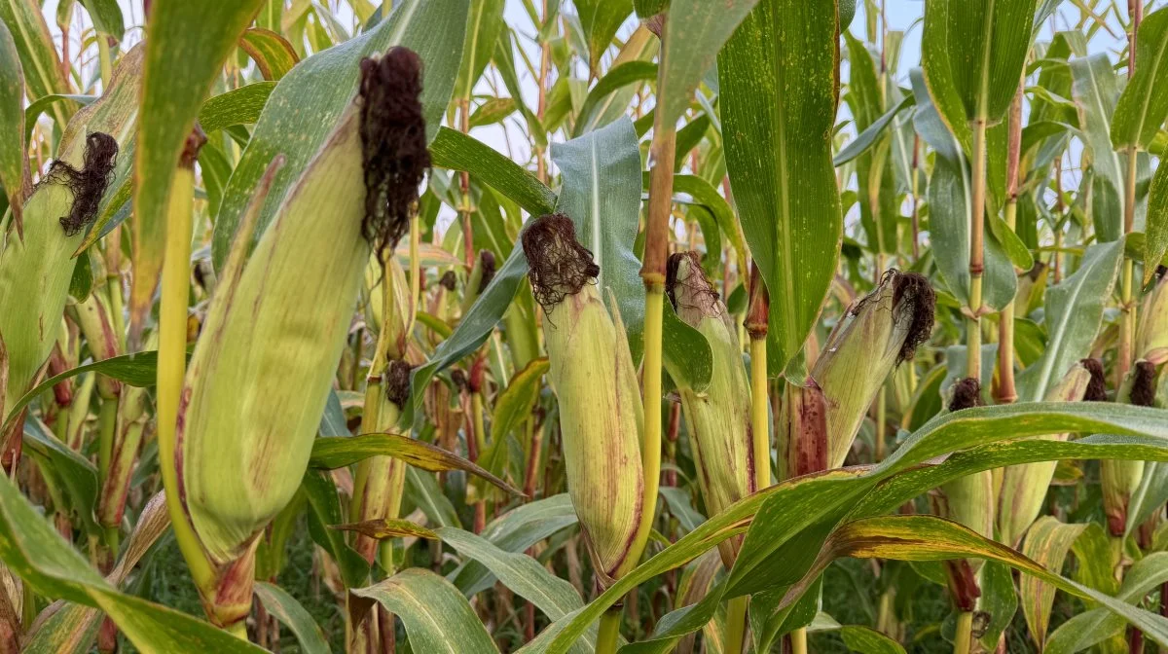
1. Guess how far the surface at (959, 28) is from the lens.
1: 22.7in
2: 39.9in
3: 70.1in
2
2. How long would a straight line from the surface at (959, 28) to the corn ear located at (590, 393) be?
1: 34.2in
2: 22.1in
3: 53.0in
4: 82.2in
2
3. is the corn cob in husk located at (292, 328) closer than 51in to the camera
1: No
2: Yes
2
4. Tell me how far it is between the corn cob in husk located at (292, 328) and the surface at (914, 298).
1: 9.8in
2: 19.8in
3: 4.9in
2
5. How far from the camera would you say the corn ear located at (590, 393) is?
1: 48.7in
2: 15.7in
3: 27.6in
3
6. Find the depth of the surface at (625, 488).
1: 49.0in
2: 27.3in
2
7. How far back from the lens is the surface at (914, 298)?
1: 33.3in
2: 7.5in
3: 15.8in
1
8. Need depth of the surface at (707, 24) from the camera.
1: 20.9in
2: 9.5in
1
